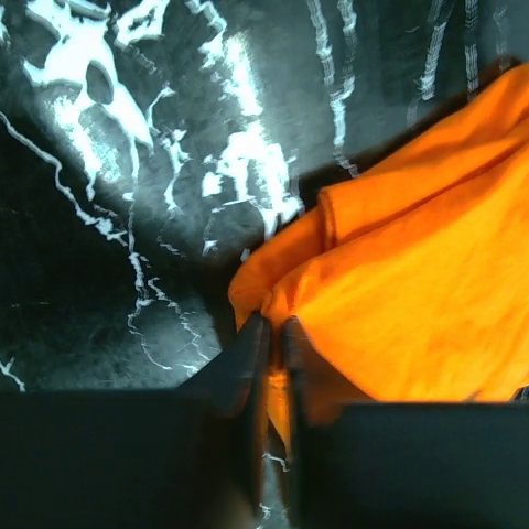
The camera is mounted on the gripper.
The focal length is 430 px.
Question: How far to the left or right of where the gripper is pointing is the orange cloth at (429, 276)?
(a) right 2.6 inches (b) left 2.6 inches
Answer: (a)

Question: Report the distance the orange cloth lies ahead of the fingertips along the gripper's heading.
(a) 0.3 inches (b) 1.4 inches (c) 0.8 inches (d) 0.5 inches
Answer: (b)

